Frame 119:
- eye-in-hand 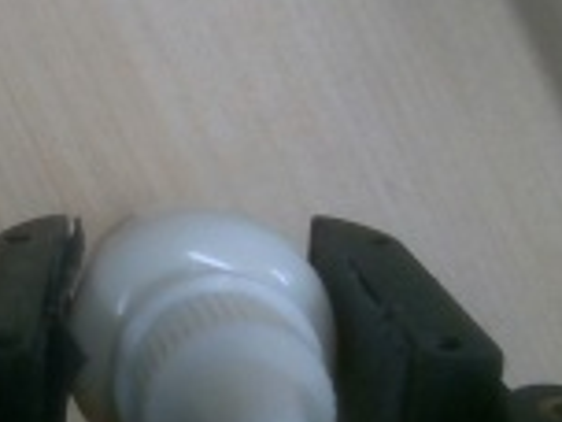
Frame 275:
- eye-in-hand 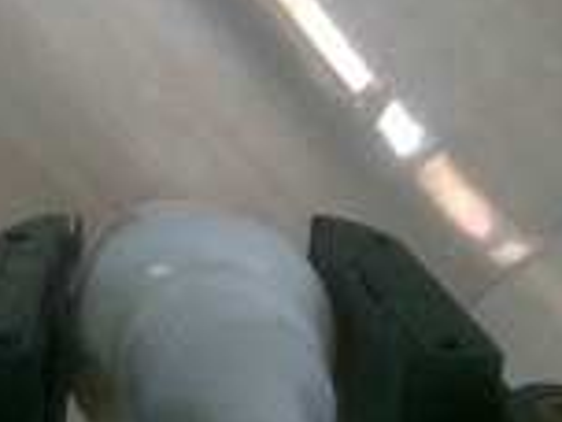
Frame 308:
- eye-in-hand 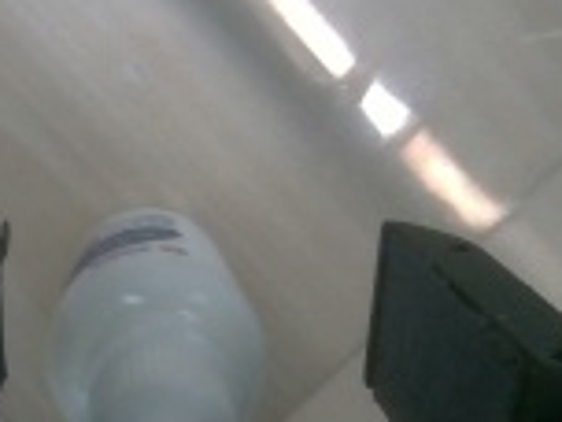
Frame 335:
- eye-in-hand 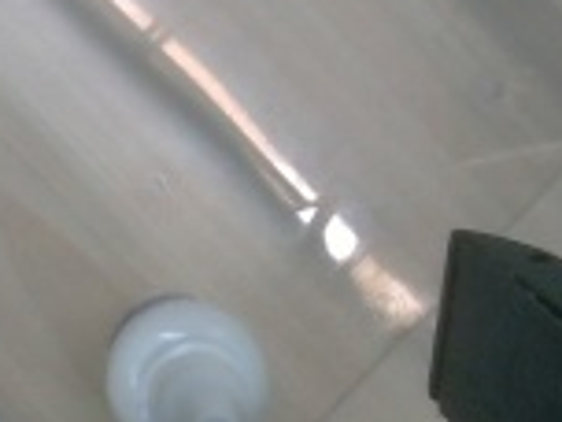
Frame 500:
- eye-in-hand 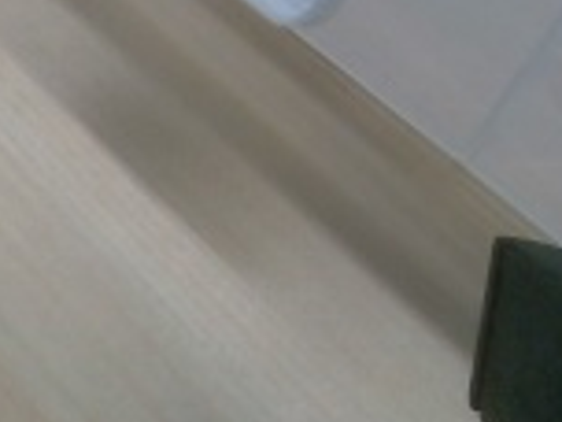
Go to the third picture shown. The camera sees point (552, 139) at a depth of 17.2 cm.
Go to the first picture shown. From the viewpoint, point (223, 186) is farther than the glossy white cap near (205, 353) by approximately 8.1 cm.
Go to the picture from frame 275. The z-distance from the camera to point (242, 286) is 8.2 cm.
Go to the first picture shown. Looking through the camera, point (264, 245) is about 9.2 cm away.
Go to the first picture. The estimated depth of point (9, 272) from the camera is 8.7 cm.
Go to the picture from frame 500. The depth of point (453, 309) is 17.7 cm.
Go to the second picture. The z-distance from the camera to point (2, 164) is 14.4 cm.
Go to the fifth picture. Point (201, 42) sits 19.9 cm from the camera.
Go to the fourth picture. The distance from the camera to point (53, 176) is 19.6 cm.
